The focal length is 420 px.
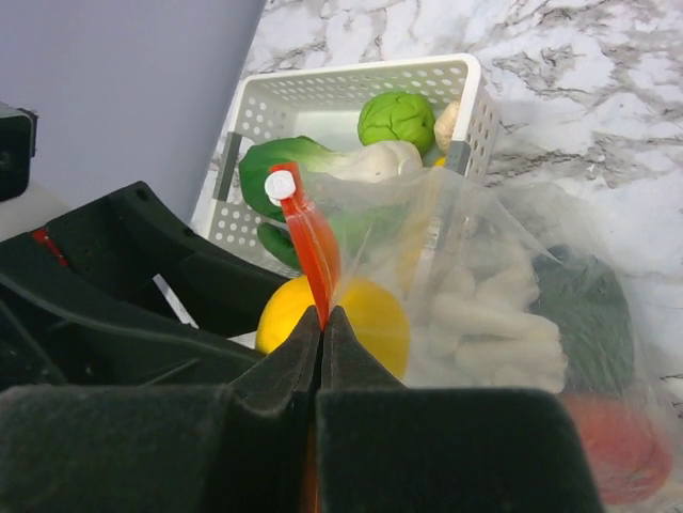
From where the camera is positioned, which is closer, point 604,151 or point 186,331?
point 186,331

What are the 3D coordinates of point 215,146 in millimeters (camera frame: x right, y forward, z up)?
(-217, 702, 188)

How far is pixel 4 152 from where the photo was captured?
182mm

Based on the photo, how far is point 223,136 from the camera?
2.121ft

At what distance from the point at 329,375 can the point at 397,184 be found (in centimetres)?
24.2

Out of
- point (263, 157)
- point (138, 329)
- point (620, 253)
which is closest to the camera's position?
point (138, 329)

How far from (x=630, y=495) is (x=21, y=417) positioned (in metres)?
0.34

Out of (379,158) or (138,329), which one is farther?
(379,158)

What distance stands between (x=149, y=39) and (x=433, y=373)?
0.60 m

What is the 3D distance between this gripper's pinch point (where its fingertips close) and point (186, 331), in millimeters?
65

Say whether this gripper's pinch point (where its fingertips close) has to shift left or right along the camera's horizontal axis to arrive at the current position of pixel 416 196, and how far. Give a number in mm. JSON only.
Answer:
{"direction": "right", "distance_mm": 59}

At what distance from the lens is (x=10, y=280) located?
15.2 centimetres

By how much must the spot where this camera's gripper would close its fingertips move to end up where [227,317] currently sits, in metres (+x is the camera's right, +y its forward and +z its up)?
(-0.060, 0.087, -0.014)

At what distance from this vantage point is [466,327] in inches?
9.96

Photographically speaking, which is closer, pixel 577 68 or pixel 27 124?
pixel 27 124

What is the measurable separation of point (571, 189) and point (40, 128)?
2.029 feet

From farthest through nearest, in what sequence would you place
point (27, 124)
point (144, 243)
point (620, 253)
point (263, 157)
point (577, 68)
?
point (263, 157) > point (577, 68) > point (620, 253) > point (144, 243) > point (27, 124)

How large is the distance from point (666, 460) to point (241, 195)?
17.85 inches

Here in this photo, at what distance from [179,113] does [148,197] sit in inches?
18.87

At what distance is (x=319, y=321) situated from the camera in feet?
0.41

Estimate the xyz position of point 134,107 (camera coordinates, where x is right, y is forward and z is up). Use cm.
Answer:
(-30.4, 60.2, 21.9)

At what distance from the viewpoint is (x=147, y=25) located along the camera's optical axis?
57.5 cm

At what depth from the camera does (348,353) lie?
0.10m

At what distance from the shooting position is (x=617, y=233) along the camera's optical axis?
0.982ft

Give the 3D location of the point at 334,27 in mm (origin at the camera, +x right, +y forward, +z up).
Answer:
(-12, 515, 286)

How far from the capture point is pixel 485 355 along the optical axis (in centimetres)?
25.1

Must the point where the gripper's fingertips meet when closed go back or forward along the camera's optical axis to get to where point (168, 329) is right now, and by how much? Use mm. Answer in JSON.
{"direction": "forward", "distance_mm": 22}
